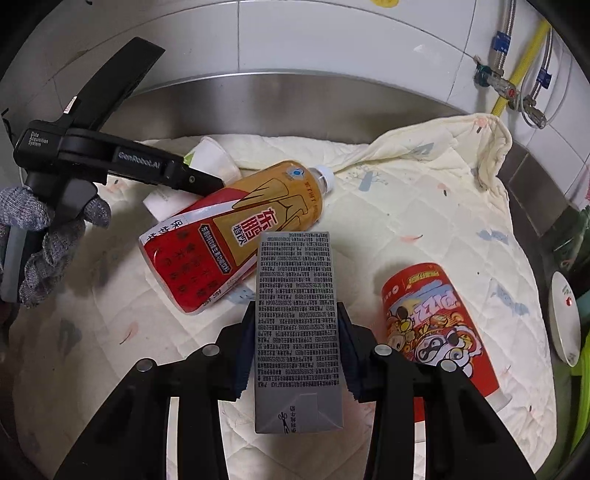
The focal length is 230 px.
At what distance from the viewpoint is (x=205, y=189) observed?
0.164 metres

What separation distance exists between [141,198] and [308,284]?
0.796 ft

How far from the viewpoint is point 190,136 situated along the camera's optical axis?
0.263 meters

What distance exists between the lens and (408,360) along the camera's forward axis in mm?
70

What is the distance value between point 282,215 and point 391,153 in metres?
0.206

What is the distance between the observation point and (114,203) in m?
0.224

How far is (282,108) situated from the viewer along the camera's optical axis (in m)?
0.254

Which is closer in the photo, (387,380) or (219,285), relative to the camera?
(387,380)

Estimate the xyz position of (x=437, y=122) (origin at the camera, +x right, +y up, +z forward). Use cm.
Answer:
(20.8, 18.7, 24.1)

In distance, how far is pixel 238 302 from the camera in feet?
0.572

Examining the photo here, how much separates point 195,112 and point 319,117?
0.166m

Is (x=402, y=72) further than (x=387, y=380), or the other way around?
(x=402, y=72)

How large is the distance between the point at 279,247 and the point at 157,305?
127mm

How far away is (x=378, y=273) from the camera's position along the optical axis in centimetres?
19.8

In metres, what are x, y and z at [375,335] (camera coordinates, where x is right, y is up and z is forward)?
(0.065, -0.068, 0.166)

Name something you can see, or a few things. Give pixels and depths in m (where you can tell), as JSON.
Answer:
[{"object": "plate", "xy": [564, 318]}, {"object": "yellow hose", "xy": [516, 80]}, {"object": "amber drink bottle", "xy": [236, 236], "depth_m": 0.144}, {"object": "cloth", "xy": [424, 207], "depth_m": 0.253}, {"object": "grey printed carton", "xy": [297, 332], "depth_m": 0.100}, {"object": "steel wall", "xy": [295, 96], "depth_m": 0.242}]

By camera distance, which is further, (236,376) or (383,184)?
(383,184)

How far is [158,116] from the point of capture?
22.9 centimetres
